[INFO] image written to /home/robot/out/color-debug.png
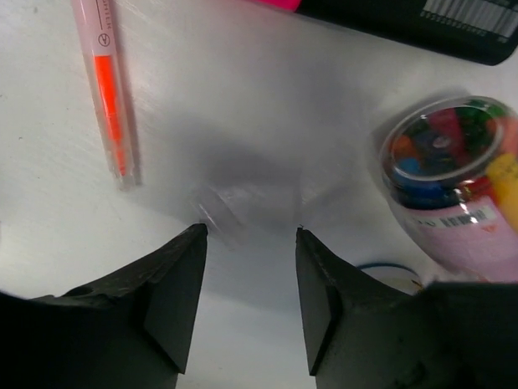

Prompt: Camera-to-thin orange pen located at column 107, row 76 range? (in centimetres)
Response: 10.6 centimetres.

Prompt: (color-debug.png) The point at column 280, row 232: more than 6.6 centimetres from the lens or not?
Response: Yes.

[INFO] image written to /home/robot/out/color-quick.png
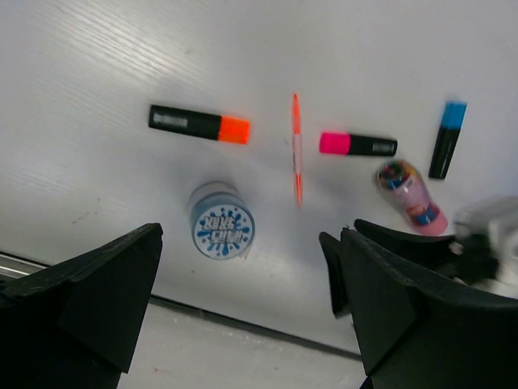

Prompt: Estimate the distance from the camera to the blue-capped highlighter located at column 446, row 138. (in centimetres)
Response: 43.0 centimetres.

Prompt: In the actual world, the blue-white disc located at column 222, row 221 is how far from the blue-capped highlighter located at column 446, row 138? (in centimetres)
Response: 32.0 centimetres.

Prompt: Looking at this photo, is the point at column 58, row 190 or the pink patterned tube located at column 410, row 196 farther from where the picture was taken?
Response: The pink patterned tube located at column 410, row 196.

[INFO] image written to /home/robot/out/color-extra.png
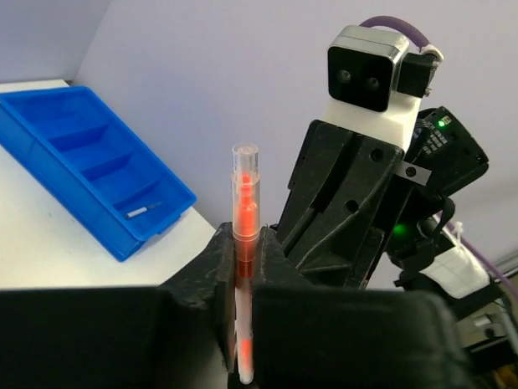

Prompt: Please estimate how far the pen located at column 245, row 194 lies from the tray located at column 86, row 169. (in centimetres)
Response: 59.2 centimetres.

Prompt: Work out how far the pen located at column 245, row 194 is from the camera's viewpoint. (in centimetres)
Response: 11.0 centimetres.

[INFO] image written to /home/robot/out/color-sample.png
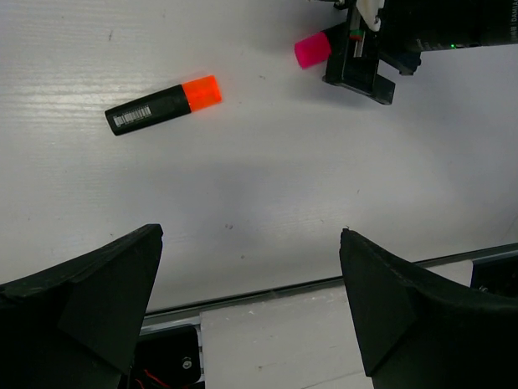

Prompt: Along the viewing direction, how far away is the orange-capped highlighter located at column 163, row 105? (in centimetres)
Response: 29.9 centimetres.

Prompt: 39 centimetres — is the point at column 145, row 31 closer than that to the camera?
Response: Yes.

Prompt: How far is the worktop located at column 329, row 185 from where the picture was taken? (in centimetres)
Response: 38.7 centimetres.

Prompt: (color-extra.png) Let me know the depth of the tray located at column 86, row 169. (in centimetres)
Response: 60.9 centimetres.

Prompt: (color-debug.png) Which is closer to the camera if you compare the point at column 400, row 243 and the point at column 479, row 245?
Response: The point at column 479, row 245.

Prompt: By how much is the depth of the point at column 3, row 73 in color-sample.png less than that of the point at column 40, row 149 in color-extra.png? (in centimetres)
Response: 28.3 centimetres.

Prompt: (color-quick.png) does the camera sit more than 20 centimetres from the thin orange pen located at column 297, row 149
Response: Yes.

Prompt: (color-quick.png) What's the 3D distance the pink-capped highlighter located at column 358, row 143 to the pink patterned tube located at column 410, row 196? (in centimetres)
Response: 9.6 centimetres.

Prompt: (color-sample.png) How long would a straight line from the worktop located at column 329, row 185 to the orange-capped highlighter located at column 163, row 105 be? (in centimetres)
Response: 20.4 centimetres.

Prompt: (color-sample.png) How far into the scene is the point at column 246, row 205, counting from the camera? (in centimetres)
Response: 36.0 centimetres.

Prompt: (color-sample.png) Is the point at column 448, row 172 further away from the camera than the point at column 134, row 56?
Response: Yes.

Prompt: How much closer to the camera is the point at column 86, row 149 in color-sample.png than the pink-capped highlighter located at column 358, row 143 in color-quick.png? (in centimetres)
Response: 9.6 centimetres.

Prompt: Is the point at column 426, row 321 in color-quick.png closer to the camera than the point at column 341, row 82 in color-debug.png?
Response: Yes.

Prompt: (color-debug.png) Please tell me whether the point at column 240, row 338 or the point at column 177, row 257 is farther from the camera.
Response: The point at column 240, row 338.

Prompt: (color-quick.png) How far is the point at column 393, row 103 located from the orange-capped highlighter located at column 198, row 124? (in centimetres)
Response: 24.4 centimetres.

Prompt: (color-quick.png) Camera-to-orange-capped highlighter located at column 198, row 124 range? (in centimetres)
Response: 34.2 centimetres.

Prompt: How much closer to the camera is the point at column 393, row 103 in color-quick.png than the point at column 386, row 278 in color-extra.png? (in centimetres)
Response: 37.2 centimetres.

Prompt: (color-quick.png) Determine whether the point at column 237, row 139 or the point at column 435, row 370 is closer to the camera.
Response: The point at column 435, row 370.

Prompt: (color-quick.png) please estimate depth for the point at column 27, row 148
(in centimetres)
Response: 32.1 centimetres.

